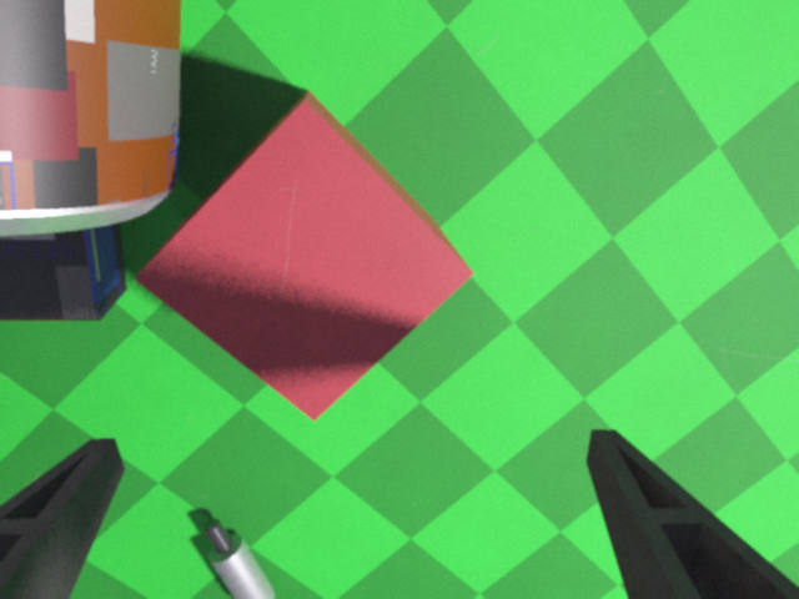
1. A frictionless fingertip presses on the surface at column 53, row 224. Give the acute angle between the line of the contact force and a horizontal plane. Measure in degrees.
30
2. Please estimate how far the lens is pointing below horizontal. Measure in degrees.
68
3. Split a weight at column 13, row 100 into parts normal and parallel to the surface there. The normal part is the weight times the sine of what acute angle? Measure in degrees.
54
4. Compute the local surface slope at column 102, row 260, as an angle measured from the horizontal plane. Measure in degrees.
90
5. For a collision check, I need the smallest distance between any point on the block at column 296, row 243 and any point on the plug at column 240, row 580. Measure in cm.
6.9
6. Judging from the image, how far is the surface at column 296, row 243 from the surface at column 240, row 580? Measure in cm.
12.9
